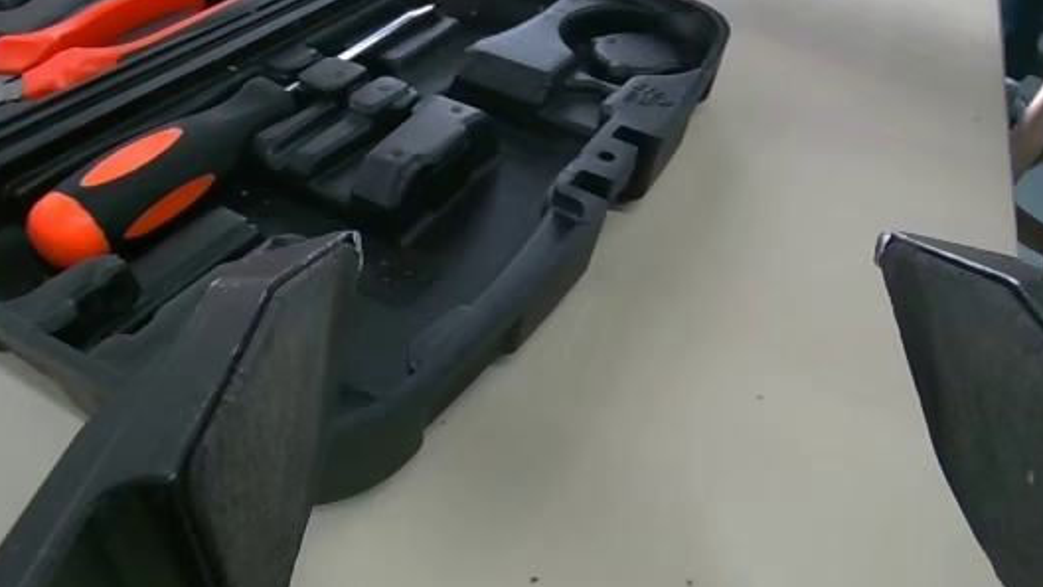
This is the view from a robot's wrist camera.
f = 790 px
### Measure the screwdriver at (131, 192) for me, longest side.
About 8.7 centimetres.

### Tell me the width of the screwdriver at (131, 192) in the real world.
The screwdriver at (131, 192): about 2.5 centimetres.

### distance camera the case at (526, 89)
About 26.6 centimetres from the camera.

